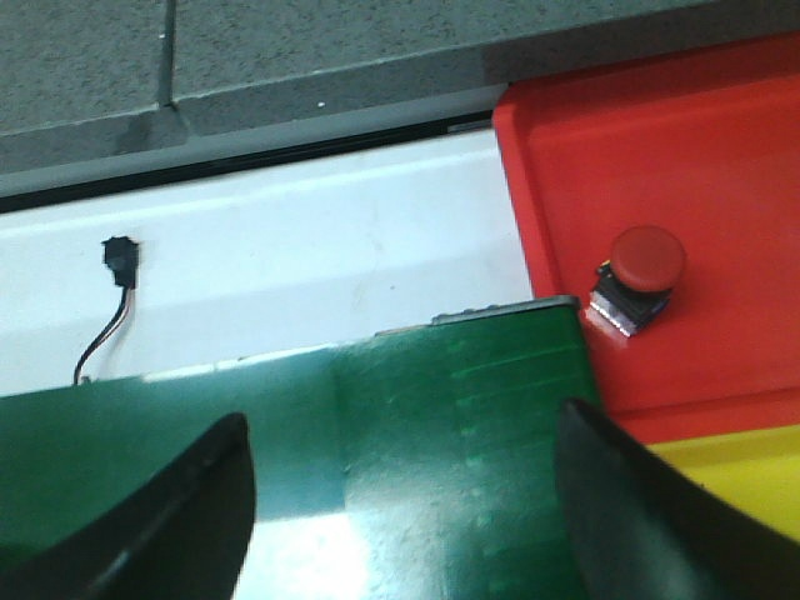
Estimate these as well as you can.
Question: If this photo were cut into a left photo and a right photo, which one, left or right, would the red tray at (x=700, y=161) mostly fit into?
(a) left
(b) right
Answer: b

Question: After turning this image 90 degrees to the right, is the red tray at (x=700, y=161) in the bottom or top half?
(a) top
(b) bottom
Answer: b

